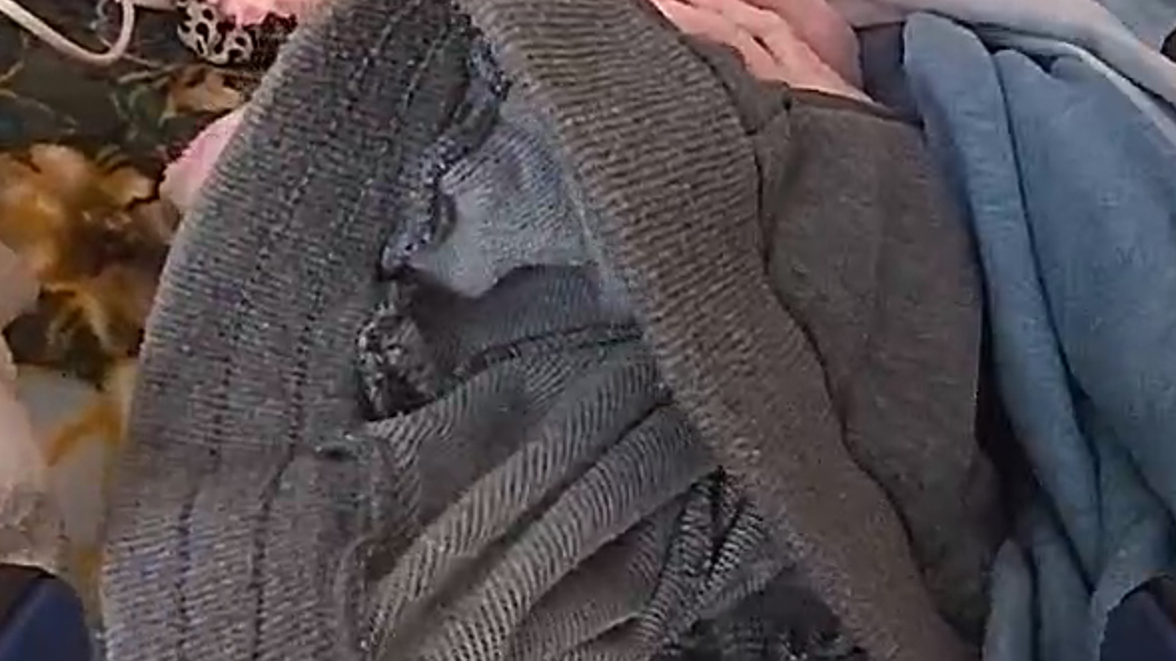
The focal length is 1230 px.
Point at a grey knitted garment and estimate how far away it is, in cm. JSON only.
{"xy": [558, 506], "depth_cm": 17.6}
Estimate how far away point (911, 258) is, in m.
0.22
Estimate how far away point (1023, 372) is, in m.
0.21
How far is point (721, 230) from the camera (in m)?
0.18
